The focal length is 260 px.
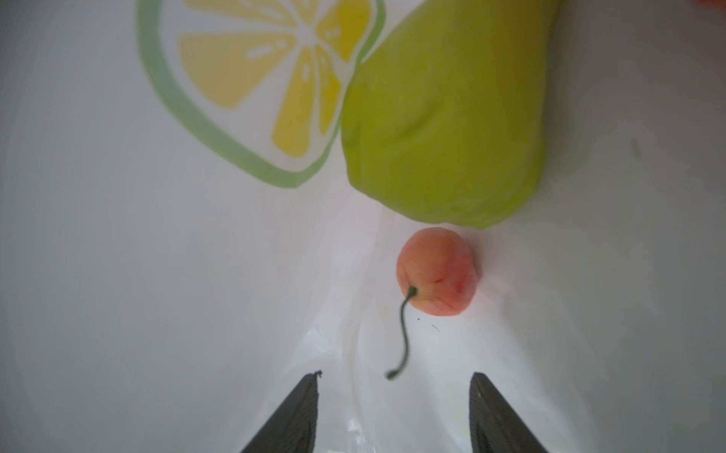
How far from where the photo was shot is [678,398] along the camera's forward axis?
5.9 cm

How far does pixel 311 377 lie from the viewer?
0.088 metres

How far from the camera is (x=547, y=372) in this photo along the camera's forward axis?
0.095m

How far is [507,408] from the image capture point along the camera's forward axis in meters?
0.067

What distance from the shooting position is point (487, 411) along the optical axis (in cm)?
6.9

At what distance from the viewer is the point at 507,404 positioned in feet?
0.229

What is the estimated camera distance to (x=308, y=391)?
0.080 meters

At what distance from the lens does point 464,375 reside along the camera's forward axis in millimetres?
134
